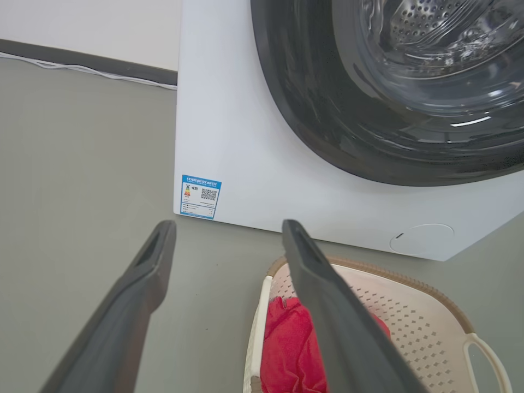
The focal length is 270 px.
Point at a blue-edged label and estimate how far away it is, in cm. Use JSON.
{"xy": [198, 189], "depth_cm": 45.1}
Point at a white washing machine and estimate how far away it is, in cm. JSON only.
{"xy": [378, 120], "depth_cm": 31.0}
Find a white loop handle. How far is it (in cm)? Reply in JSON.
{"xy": [472, 340], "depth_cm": 32.5}
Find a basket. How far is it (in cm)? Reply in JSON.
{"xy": [434, 336], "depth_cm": 36.9}
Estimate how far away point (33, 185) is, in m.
0.537
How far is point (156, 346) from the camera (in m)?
0.389
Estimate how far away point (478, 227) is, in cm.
46.2
